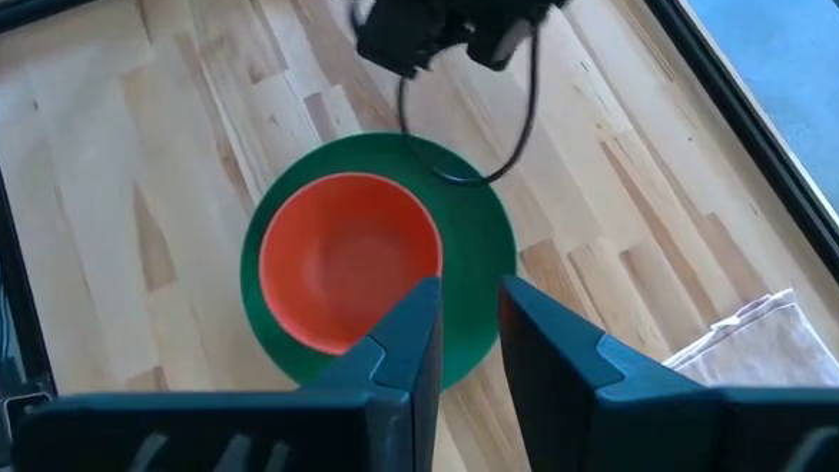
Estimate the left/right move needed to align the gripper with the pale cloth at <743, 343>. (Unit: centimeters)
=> Maybe 28.4 centimeters right.
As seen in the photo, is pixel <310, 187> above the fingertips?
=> Yes.
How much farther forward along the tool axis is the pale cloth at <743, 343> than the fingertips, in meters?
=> Close to 0.271 meters.
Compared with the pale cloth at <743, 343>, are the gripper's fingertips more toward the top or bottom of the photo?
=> The gripper's fingertips are nearer the top of the photo than the pale cloth at <743, 343>.
